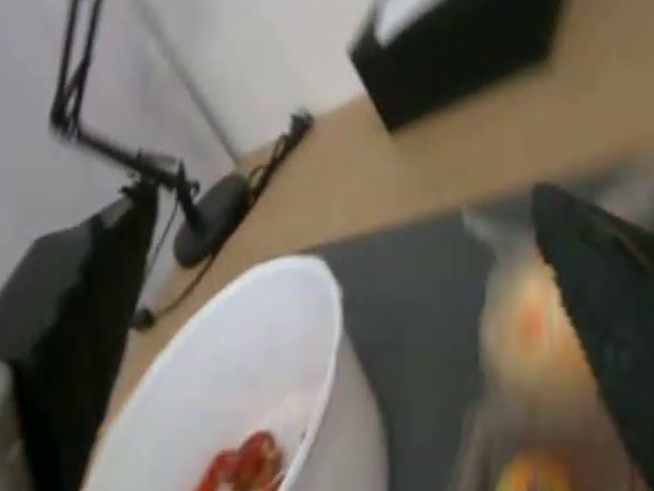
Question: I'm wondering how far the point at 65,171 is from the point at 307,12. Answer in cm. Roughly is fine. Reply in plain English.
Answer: Straight line: 53cm.

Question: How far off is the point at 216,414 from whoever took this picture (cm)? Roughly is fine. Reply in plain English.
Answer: I'd estimate 46cm.

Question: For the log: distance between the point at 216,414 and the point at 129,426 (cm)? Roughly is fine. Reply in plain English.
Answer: Just about 7cm.

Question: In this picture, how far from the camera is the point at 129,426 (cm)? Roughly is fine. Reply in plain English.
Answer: Maybe 43cm.

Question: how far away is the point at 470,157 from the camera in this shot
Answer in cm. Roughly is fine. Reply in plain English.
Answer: Approximately 52cm.

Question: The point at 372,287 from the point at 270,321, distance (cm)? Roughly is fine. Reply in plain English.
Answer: ~11cm

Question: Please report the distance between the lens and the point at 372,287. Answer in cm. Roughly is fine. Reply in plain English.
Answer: Somewhere near 51cm.

